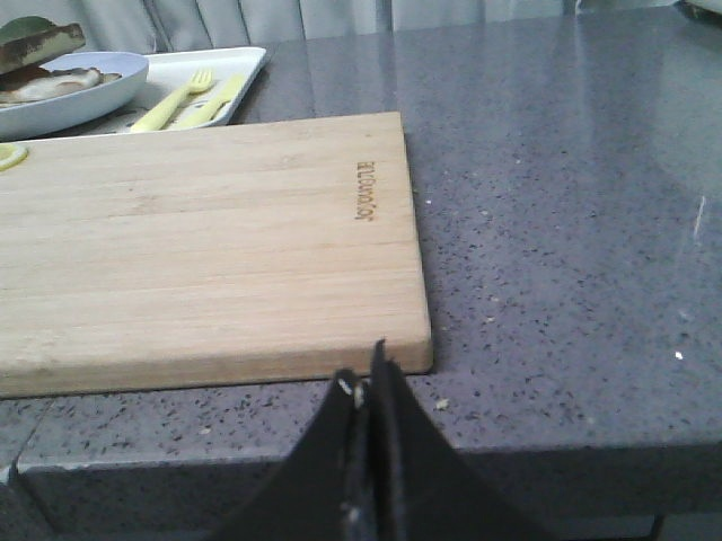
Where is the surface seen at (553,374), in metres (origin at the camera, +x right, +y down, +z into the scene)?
(0.068, 0.041, 0.194)

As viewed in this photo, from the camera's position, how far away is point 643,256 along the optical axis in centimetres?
24.9

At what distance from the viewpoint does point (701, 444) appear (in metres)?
0.17

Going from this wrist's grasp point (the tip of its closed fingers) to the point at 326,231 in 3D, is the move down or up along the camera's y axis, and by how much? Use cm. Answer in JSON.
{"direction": "up", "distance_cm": 4.4}

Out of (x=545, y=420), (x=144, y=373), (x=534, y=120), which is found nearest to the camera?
(x=545, y=420)

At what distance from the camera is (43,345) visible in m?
0.21

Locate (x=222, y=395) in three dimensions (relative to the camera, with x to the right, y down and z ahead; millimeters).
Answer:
(-48, 49, 200)

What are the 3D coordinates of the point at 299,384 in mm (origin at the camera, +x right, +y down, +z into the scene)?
(-21, 46, 200)

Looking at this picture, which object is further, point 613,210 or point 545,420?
point 613,210

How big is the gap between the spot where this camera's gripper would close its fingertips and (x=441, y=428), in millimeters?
71

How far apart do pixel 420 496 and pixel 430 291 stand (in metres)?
0.17

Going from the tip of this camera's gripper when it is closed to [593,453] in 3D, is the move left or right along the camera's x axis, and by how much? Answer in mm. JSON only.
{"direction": "right", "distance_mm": 69}

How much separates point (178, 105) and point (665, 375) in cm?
42.8

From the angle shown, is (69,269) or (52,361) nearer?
(52,361)

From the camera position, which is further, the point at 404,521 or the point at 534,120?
the point at 534,120

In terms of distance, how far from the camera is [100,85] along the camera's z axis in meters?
0.44

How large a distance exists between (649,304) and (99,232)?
25.2cm

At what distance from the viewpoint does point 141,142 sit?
0.38 m

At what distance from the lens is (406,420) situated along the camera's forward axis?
8.9 cm

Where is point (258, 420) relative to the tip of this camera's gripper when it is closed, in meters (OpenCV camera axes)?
(-0.036, 0.023, 0.072)

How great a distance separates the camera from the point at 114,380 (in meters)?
0.20

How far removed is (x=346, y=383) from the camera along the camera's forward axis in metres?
0.10

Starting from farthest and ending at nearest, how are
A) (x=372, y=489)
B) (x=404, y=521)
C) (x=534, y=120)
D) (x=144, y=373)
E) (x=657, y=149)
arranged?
1. (x=534, y=120)
2. (x=657, y=149)
3. (x=144, y=373)
4. (x=372, y=489)
5. (x=404, y=521)

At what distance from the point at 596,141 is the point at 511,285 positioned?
0.567ft

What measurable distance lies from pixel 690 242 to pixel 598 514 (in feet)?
0.45

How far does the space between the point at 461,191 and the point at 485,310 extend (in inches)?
4.31

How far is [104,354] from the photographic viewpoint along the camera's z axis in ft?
0.66
